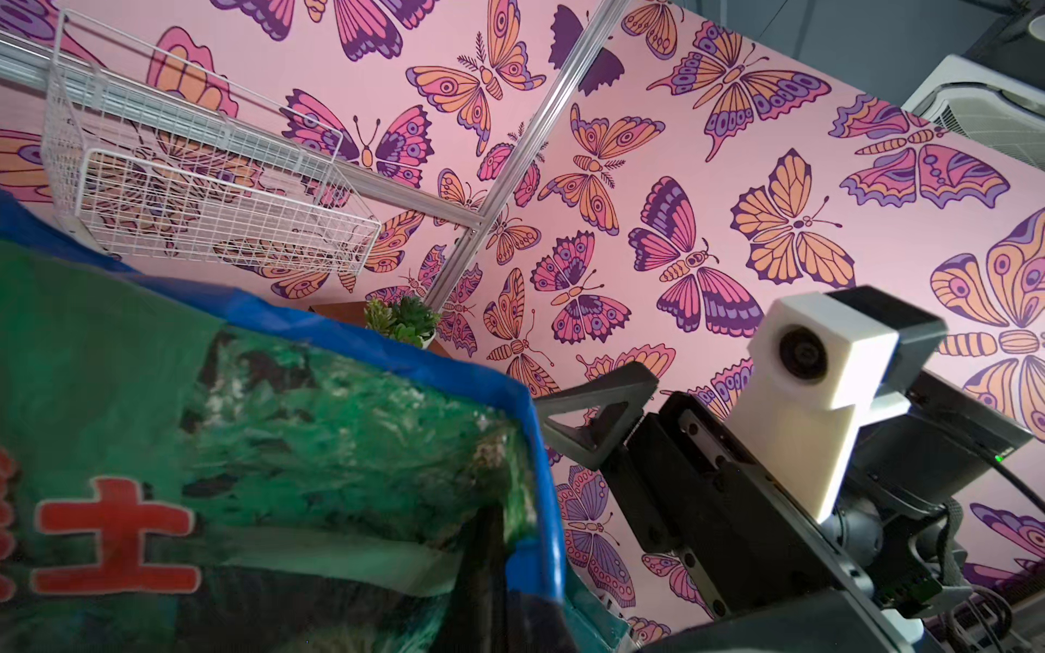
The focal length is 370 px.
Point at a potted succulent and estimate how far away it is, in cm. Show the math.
Pixel: (404, 320)
Endpoints: (366, 306), (435, 327)
Apparent size = sqrt((435 - 366)^2 + (327 - 306)^2) = 72 px
Physical size: about 10.6 cm
Depth = focal length * physical size / apparent size = 370 * 10.6 / 72 = 54.5 cm
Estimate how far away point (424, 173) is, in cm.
69.7
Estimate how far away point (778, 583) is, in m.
0.133
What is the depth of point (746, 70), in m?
0.621
